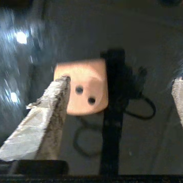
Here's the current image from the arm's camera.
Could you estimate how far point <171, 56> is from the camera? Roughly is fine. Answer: 19 centimetres
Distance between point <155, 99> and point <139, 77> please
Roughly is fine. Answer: 4 centimetres
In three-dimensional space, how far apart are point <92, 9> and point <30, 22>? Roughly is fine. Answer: 8 centimetres
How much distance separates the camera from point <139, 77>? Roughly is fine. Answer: 21 centimetres
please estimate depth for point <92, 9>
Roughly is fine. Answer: 20 centimetres
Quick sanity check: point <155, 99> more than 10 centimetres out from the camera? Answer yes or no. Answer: Yes
